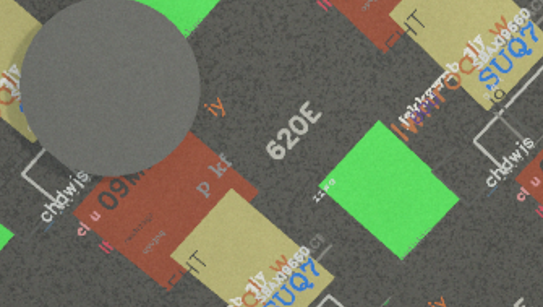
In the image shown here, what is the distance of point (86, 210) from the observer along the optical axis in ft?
1.177

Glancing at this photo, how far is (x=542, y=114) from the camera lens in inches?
15.65

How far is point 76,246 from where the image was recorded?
1.186 feet

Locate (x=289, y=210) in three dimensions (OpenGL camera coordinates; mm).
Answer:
(9, -30, -381)

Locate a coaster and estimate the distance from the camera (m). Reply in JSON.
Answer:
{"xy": [109, 86], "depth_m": 0.344}

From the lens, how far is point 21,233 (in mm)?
354

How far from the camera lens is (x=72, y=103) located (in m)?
0.342

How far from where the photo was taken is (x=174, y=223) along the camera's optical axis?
369 mm

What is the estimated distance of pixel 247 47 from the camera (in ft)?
1.175

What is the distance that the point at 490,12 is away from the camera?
38.0cm
